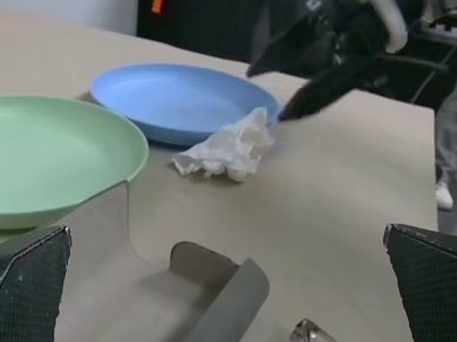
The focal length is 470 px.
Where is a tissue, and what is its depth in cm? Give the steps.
Pixel: (233, 150)
Endpoints: (216, 132), (244, 180)
Apparent span = sqrt((244 - 216)**2 + (180 - 132)**2) = 56 px
Physical span ~ 4.3 cm
Distance = focal length * physical span / apparent span = 470 * 4.3 / 56 = 36.1 cm
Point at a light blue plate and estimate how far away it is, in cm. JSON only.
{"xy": [179, 105], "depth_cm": 49.4}
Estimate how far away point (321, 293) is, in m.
0.271
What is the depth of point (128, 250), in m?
0.275
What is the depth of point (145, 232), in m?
0.297
